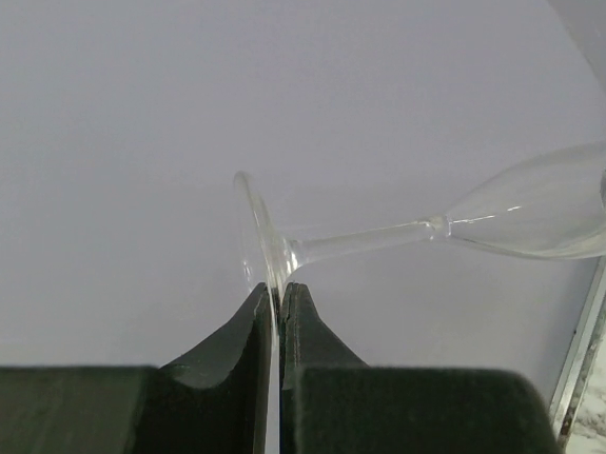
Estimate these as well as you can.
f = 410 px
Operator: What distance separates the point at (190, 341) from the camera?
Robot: 26.0 centimetres
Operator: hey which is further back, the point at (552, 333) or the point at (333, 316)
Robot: the point at (552, 333)
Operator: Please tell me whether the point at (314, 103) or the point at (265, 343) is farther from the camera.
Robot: the point at (314, 103)
